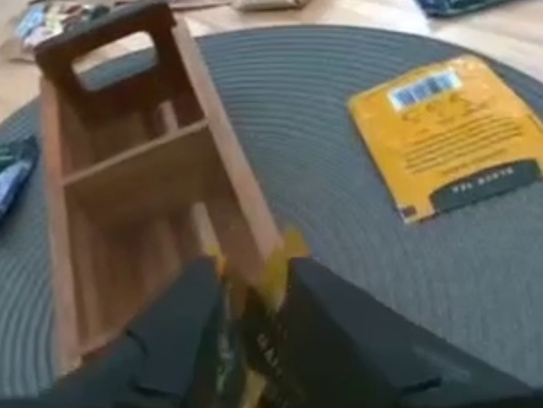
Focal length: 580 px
<question>Tell me how wide the yellow-orange square tea sachet is. Measure in centimetres.</question>
<answer>Roughly 6.5 cm.</answer>
